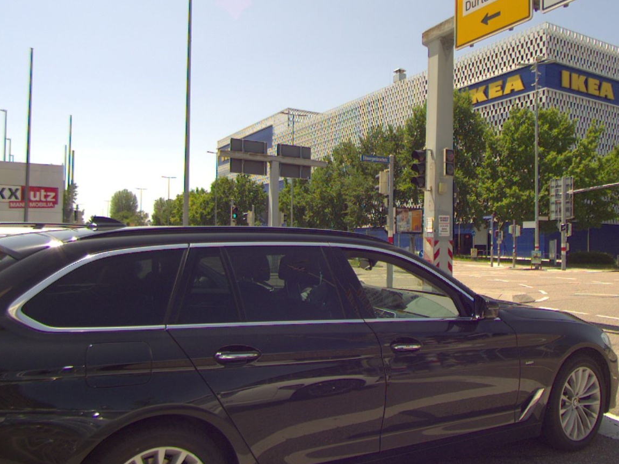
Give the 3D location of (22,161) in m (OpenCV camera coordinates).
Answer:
(-18.10, -4.25, 33.35)

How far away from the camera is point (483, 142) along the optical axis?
55669mm

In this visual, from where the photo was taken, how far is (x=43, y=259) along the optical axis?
223cm

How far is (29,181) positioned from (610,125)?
74.1 metres

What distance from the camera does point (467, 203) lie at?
56888 millimetres

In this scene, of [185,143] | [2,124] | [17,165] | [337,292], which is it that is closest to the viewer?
[337,292]

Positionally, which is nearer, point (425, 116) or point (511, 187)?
point (425, 116)

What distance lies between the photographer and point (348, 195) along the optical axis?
243 feet

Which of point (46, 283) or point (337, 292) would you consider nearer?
point (46, 283)

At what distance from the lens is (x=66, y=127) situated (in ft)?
145

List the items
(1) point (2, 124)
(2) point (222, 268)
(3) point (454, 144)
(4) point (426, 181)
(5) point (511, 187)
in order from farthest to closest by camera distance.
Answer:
(3) point (454, 144), (1) point (2, 124), (5) point (511, 187), (4) point (426, 181), (2) point (222, 268)

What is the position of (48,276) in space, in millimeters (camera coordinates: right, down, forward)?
(-1094, 180, 2221)

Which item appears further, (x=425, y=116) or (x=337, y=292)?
(x=425, y=116)

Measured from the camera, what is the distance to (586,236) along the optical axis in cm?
7198

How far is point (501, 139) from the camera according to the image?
53.8 metres

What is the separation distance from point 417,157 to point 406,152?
183ft

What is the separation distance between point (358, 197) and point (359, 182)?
1967 millimetres

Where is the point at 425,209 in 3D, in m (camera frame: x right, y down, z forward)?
(2.51, -0.46, 11.43)

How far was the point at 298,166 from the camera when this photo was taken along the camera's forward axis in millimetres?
29506

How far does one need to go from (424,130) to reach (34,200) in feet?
97.5

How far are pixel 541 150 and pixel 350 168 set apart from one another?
29892mm

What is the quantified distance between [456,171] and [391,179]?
41.2 ft

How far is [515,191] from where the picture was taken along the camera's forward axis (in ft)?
165
